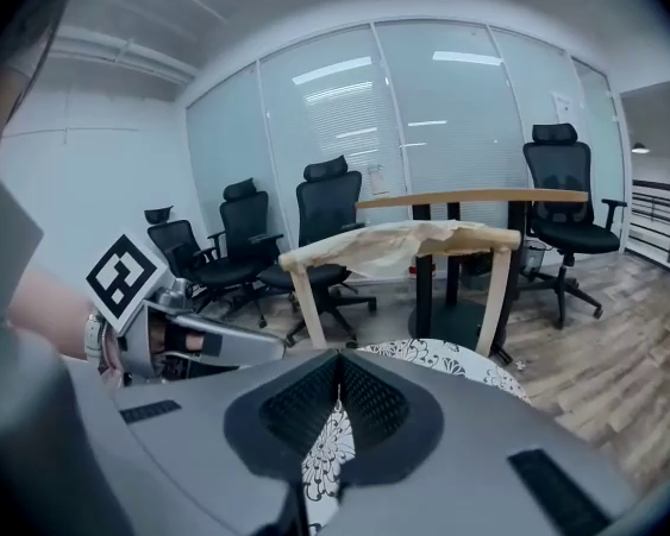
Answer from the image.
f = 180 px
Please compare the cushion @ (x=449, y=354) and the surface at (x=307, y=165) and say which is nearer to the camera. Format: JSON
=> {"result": "cushion @ (x=449, y=354)"}
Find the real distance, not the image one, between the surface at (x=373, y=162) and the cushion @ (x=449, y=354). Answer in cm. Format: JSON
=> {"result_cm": 136.4}
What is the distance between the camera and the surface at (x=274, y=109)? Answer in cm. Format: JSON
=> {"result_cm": 122.5}
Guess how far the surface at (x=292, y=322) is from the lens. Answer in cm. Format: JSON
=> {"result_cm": 127.1}
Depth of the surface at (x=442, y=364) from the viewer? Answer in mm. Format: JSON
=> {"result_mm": 272}
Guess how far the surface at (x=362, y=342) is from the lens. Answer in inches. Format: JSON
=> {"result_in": 37.4}
